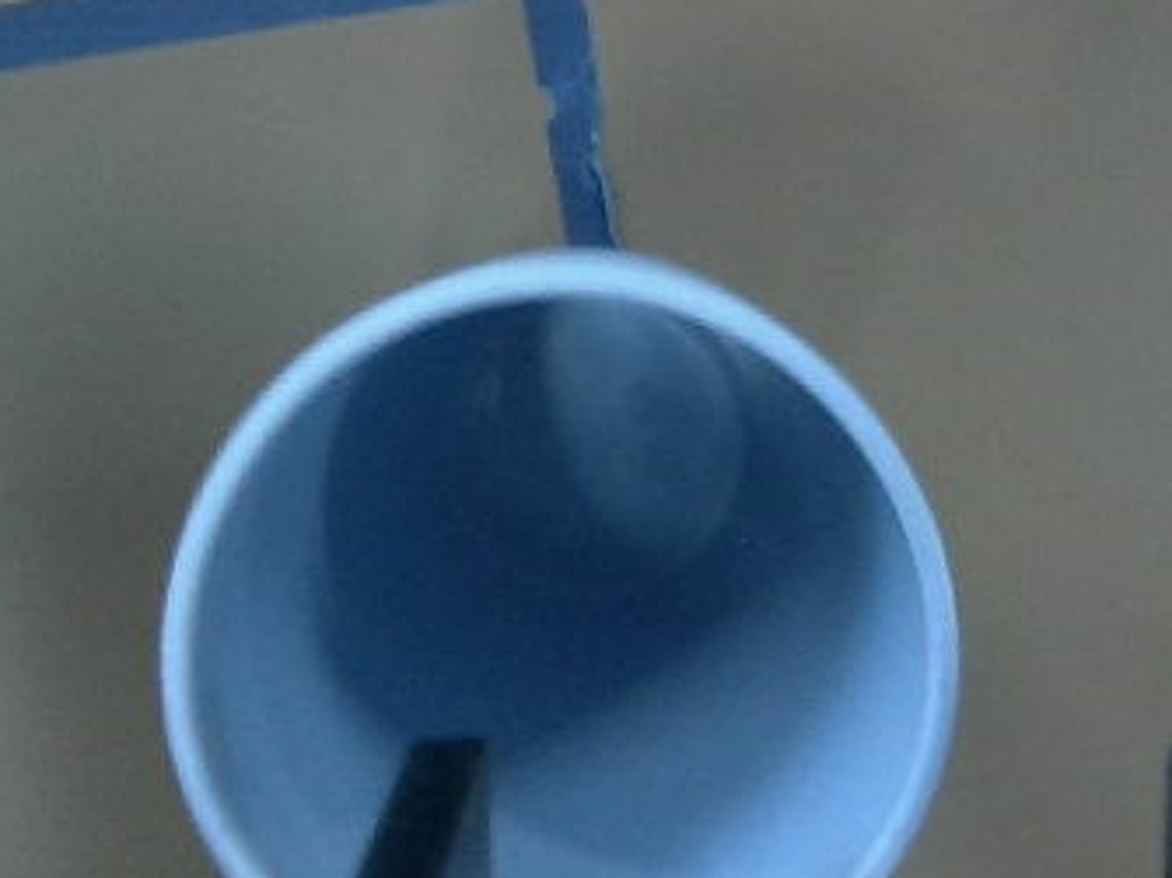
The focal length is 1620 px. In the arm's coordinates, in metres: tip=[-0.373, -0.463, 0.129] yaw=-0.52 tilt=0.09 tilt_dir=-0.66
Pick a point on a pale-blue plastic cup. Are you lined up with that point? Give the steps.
Pale-blue plastic cup: at (565, 512)
Where the gripper would land: (705, 490)
Offset right in the image ≈ -0.024 m
Offset up in the image ≈ -0.004 m
Image right, in the arm's axes = (cos(yaw), sin(yaw)) = (cos(-0.52), sin(-0.52)) = (0.868, -0.497)
Image up, in the arm's axes = (-sin(yaw), cos(yaw)) = (0.497, 0.868)
Move = offset right × image right + offset up × image up = -0.024 × (0.868, -0.497) + (-0.004) × (0.497, 0.868) = (-0.023, 0.008) m
Target = tip + move = (-0.373, -0.463) + (-0.023, 0.008) = (-0.396, -0.455) m
Distance to move = √((-0.023)² + 0.008²) = 0.024 m
Lined up (within 0.02 m)? 0.024 ≥ 0.02, so no
